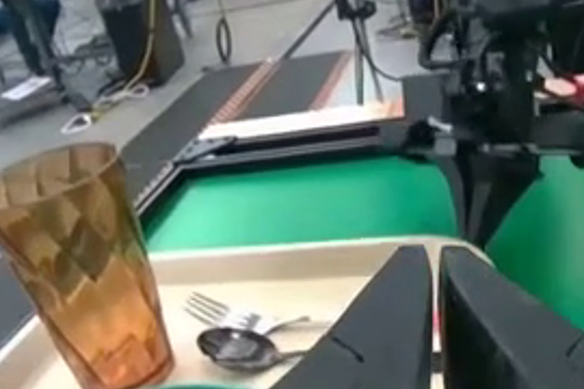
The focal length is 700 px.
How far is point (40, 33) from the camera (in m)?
4.829
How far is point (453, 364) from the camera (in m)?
0.092
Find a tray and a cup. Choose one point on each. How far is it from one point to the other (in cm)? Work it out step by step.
Tray: at (319, 266), depth: about 55.3 cm
Cup: at (81, 266), depth: about 44.0 cm
Difference across the image: about 14.3 cm
Depth difference = 55.3 - 44.0 = 11.3 cm
Straight-line distance = sqrt(difference across the image^2 + depth difference^2) = sqrt(14.3^2 + 11.3^2) = 18.2 cm
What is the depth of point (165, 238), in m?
0.685
